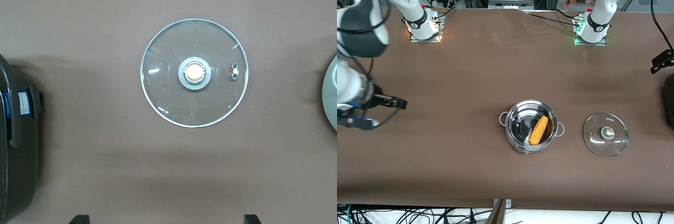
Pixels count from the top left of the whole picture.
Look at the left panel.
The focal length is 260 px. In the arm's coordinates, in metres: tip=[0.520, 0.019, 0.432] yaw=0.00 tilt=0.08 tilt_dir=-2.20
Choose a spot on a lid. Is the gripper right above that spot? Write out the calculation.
Lid: at (194, 72)
Spot straight below the gripper: (188, 121)
Error right in the picture ≈ 0.015 m
Error up in the picture ≈ 0.109 m
Picture right, in the arm's axes = (cos(yaw), sin(yaw)) = (cos(0.00), sin(0.00)) = (1.000, 0.000)
Picture up, in the arm's axes = (-sin(yaw), cos(yaw)) = (0.000, 1.000)
Move = error right * picture right + error up * picture up = 0.015 * (1.000, 0.000) + 0.109 * (0.000, 1.000) = (0.015, 0.109) m
Goal = tip + move = (0.520, 0.019) + (0.015, 0.109) = (0.535, 0.128) m
Length of the move = sqrt(0.015^2 + 0.109^2) = 0.110 m
Lined up (within 0.02 m)? 0.110 >= 0.02, so no
